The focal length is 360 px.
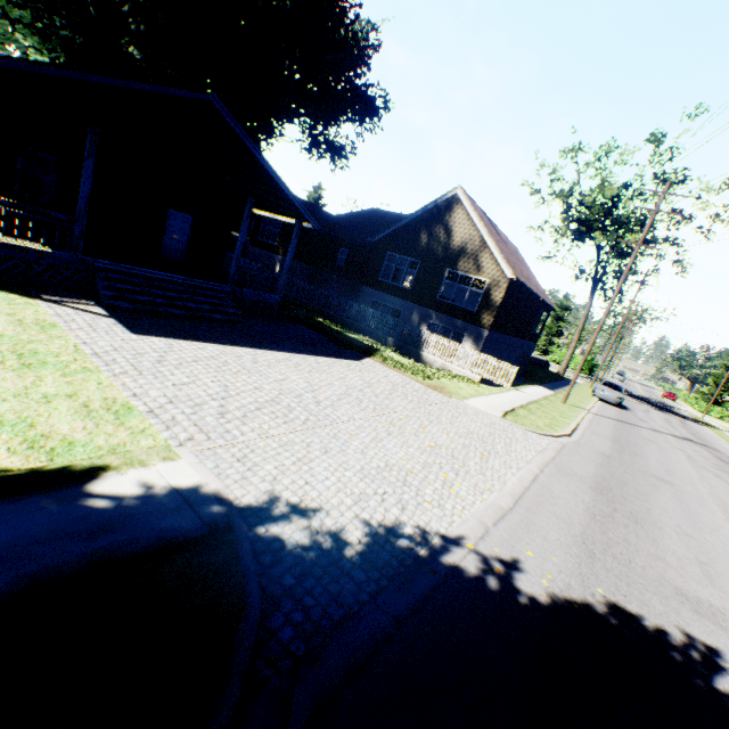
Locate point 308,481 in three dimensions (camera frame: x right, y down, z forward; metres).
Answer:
(-0.82, 1.70, 5.32)

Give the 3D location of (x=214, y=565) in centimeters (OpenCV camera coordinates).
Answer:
(-142, 190, 345)

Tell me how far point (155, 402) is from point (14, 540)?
328cm

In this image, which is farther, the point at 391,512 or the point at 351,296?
the point at 351,296

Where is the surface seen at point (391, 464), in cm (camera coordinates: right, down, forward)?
(49, 182, 666)

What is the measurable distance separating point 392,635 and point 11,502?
12.4ft

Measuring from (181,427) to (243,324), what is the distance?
343 inches

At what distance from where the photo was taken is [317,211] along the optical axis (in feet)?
120

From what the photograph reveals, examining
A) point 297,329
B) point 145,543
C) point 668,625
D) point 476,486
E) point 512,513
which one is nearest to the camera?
point 145,543

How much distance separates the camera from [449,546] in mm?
5012

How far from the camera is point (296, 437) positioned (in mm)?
6586

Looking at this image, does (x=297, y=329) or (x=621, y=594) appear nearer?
(x=621, y=594)

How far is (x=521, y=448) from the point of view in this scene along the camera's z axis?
33.6ft

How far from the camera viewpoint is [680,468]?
47.9 ft

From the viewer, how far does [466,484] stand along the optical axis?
692 centimetres

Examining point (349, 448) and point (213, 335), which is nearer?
point (349, 448)

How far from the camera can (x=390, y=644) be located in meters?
3.36

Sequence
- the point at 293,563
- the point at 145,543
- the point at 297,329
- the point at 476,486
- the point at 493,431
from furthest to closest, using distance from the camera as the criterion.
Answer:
the point at 297,329
the point at 493,431
the point at 476,486
the point at 293,563
the point at 145,543

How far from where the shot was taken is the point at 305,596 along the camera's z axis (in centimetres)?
354

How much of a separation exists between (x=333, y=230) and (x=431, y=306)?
17.2 metres

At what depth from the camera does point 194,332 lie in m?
10.8

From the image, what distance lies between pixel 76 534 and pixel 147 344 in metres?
6.21

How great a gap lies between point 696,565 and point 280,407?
28.2ft
